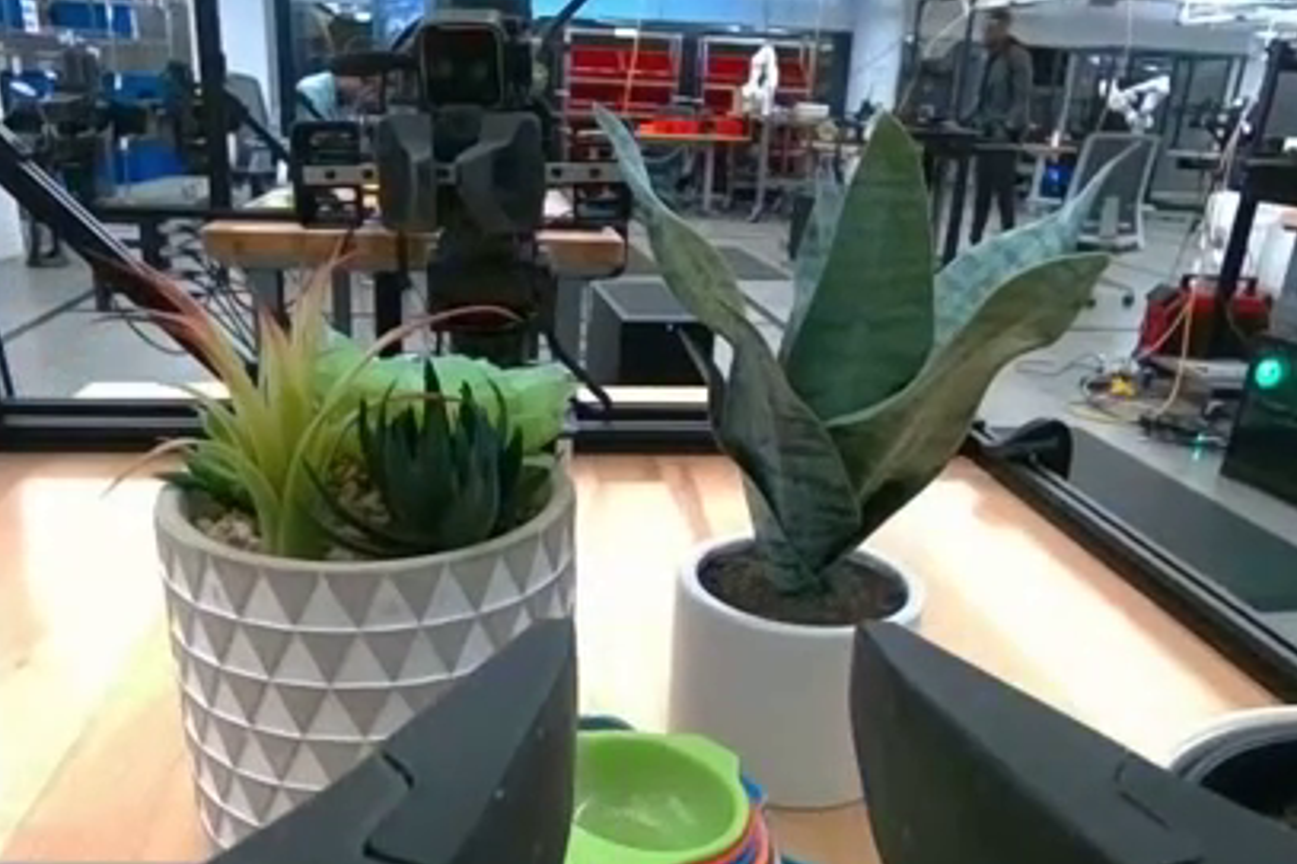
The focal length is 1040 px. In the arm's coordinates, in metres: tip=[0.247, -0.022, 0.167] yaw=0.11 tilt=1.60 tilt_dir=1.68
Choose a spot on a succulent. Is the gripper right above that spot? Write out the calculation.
Succulent: pixel (447, 486)
Spot straight below the gripper: below the picture
Error right in the picture ≈ -0.054 m
Error up in the picture ≈ 0.174 m
Picture right, in the arm's axes = (cos(yaw), sin(yaw)) = (cos(0.11), sin(0.11)) = (0.994, 0.110)
Picture up, in the arm's axes = (-sin(yaw), cos(yaw)) = (-0.110, 0.994)
Move = error right · picture right + error up · picture up = -0.054 · (0.994, 0.110) + 0.174 · (-0.110, 0.994) = (-0.073, 0.167) m
Goal = tip + move = (0.247, -0.022) + (-0.073, 0.167) = (0.174, 0.145) m
Distance to move = √((-0.073)² + 0.167²) = 0.182 m
Lined up (within 0.02 m)? 0.182 ≥ 0.02, so no
